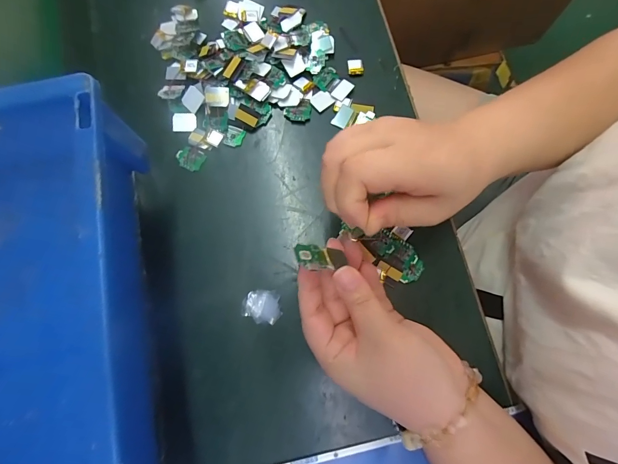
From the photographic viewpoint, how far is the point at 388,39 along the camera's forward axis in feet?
1.133

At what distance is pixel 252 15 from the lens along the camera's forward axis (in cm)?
34.2

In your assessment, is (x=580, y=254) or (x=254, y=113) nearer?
(x=580, y=254)

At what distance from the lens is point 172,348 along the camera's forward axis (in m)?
0.277

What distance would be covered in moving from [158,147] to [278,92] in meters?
0.125

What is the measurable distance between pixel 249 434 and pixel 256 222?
0.571 ft

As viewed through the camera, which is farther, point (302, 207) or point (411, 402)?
point (302, 207)

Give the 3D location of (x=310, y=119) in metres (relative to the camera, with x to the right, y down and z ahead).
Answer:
(0.002, -0.108, 0.325)

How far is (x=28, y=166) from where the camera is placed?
0.790 ft

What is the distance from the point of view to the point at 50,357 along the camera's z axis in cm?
21.3

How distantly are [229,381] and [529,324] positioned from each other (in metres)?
0.234

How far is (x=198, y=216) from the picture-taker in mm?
308

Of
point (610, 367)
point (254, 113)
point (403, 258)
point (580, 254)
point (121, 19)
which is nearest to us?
point (610, 367)

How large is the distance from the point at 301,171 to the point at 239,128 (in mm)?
74

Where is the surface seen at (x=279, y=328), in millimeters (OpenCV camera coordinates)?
(-25, 81, 282)

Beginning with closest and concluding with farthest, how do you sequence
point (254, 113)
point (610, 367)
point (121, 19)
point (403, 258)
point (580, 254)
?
point (610, 367) < point (580, 254) < point (403, 258) < point (254, 113) < point (121, 19)

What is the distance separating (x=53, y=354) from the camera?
0.214m

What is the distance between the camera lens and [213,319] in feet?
0.936

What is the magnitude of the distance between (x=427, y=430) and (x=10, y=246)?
0.299 meters

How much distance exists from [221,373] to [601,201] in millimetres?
291

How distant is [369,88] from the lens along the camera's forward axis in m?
0.331

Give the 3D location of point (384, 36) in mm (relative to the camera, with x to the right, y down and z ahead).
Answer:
(77, -200, 346)

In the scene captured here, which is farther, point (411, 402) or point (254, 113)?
point (254, 113)
